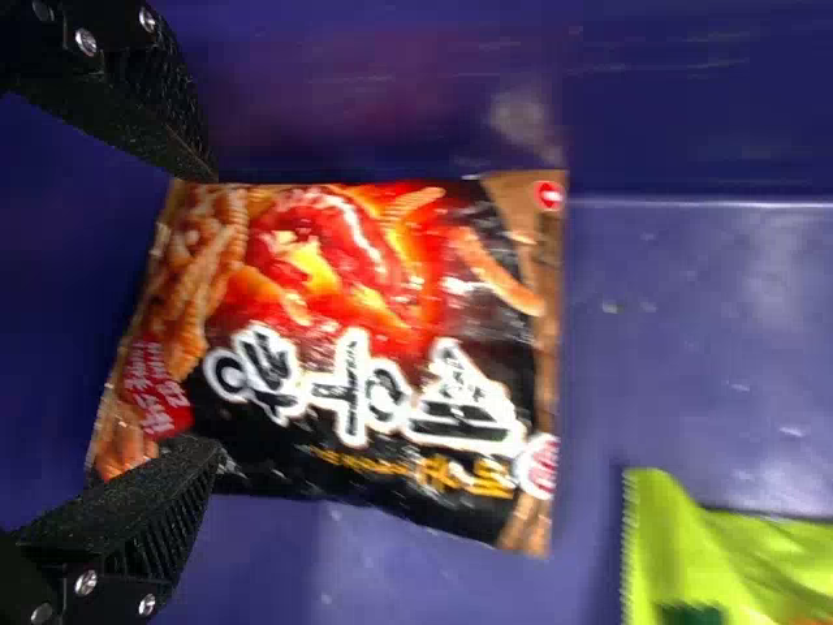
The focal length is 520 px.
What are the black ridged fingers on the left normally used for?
They are used for gripping and picking up objects.

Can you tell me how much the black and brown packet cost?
No, I can't tell its price from what I see.

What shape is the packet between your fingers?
Roughly rectangular

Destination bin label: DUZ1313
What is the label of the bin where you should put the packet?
DUZ1313

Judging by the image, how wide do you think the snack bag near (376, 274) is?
14 centimetres

